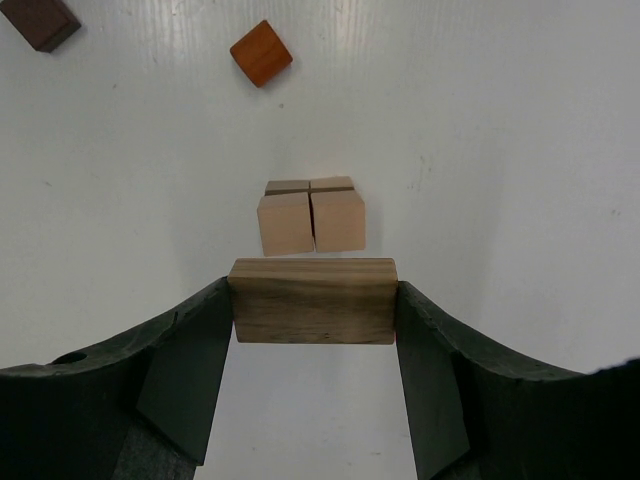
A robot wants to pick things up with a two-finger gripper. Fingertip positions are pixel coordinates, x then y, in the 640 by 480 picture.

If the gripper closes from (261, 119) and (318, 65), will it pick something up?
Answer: No

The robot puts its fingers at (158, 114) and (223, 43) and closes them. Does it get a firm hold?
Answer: No

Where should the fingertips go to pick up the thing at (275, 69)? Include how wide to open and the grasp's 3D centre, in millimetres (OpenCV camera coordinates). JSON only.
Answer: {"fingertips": [[232, 81], [294, 30]], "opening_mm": 52, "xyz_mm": [-43, -119, 256]}

